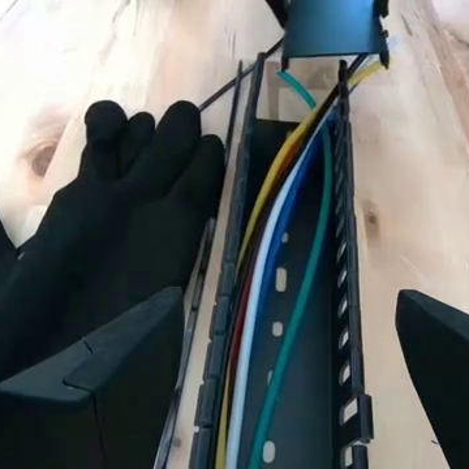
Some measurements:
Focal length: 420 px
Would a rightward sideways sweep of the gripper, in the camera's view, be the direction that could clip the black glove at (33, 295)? No.
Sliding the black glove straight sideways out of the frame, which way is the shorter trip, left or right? Left.
